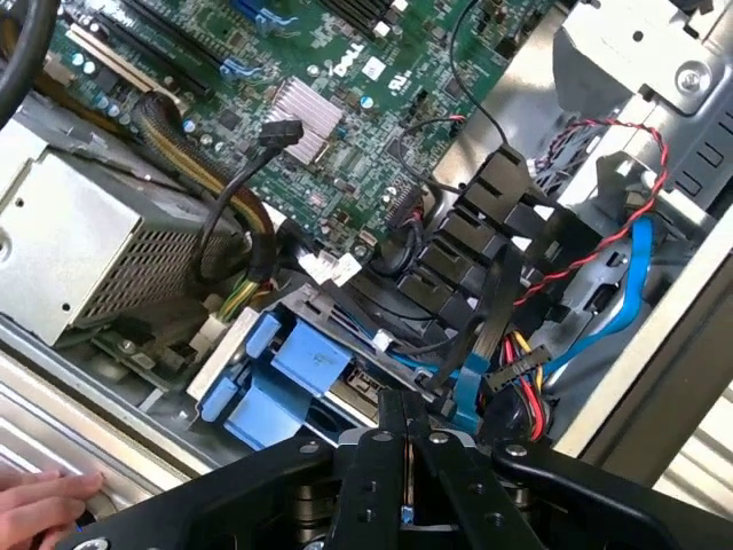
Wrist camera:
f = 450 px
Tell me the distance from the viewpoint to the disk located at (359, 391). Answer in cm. 19.3 centimeters
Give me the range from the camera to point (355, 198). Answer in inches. 12.6 inches
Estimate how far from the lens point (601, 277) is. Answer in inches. 9.6 inches
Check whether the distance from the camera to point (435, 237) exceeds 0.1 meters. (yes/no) Yes
